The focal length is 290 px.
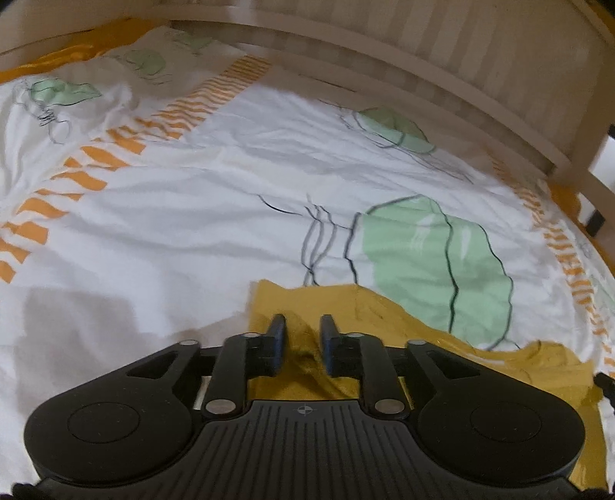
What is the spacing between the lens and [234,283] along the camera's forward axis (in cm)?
20.7

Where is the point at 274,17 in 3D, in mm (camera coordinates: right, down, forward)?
(-100, -808, 714)

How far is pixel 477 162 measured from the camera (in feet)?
2.332

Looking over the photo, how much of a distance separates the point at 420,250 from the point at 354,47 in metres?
0.837

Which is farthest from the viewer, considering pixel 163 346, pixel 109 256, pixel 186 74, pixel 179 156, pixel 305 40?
pixel 305 40

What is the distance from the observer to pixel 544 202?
0.642 meters

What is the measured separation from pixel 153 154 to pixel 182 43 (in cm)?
61.0

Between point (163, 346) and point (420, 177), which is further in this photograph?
point (420, 177)

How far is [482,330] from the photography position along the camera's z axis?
249 mm

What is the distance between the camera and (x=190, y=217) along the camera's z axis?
245mm

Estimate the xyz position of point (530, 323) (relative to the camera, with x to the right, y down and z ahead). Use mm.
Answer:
(285, 84, 269)

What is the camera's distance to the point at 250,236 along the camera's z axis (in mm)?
252

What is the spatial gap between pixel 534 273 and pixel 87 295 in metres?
0.558

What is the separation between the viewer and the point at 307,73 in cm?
82.2

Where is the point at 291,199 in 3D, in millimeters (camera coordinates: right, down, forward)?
(-13, -63, 313)

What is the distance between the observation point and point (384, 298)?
0.781 feet

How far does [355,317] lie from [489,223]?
372 mm

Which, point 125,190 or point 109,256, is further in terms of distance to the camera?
point 125,190

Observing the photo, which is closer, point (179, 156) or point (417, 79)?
point (179, 156)

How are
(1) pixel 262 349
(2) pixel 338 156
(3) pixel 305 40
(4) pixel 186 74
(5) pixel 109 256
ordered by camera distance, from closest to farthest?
(1) pixel 262 349, (5) pixel 109 256, (2) pixel 338 156, (4) pixel 186 74, (3) pixel 305 40

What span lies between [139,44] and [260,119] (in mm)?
495

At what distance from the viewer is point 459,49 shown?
71.9 cm

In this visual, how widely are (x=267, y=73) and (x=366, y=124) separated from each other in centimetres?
31.8
